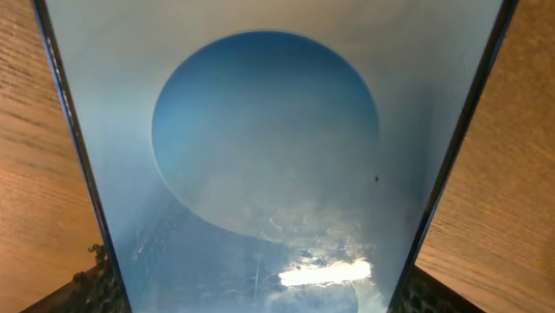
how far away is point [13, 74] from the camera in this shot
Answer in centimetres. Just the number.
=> 11.3
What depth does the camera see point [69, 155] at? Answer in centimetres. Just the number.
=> 13.3
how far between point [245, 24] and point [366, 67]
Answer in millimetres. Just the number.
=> 25
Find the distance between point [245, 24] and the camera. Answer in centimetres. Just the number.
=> 6.3
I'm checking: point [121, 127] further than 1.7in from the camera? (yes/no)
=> yes
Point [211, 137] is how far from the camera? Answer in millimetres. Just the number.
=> 71
